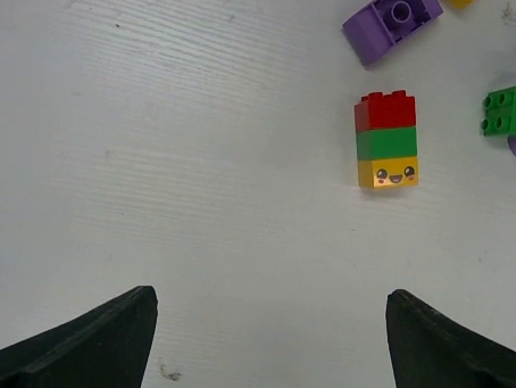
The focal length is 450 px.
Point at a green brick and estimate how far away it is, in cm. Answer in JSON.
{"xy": [393, 142], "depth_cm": 28.6}
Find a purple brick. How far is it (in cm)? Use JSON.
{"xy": [400, 11], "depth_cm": 28.8}
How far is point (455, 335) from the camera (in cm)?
10.1
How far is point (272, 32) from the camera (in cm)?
29.4
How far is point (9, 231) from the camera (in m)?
0.293
